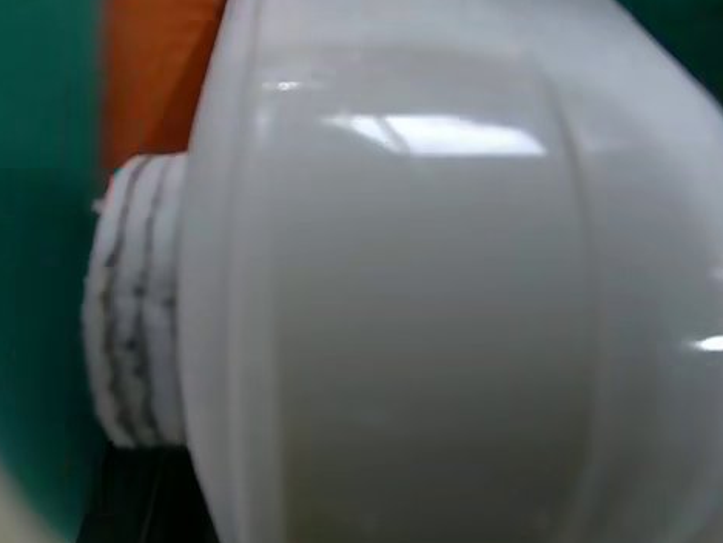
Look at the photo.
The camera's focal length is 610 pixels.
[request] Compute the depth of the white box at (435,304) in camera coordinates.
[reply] 5.4 centimetres
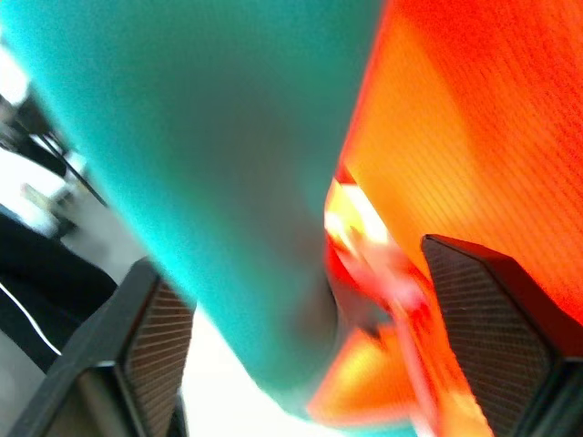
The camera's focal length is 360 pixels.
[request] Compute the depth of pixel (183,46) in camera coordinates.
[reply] 6.3 centimetres
